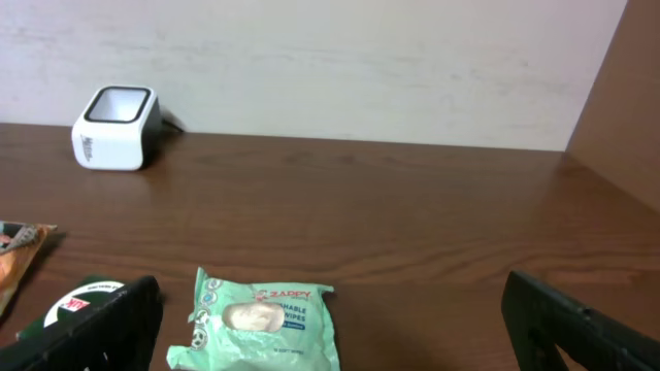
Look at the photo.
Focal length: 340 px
Prompt: Moving leftward in the image from the orange-printed packet at pixel [22, 236], is the gripper heading away from or toward the pale green wipes pack at pixel [264, 330]?
Response: Away from.

Prompt: Using pixel coordinates with the origin at the top-left corner, does the orange-printed packet at pixel [22, 236] have a smaller x value than the pale green wipes pack at pixel [264, 330]?
Response: Yes.

Prompt: Sweeping a ruler's edge bottom-to-top across the picture, which object does it meet first, the orange-printed packet at pixel [22, 236] or the pale green wipes pack at pixel [264, 330]?
Response: The pale green wipes pack.

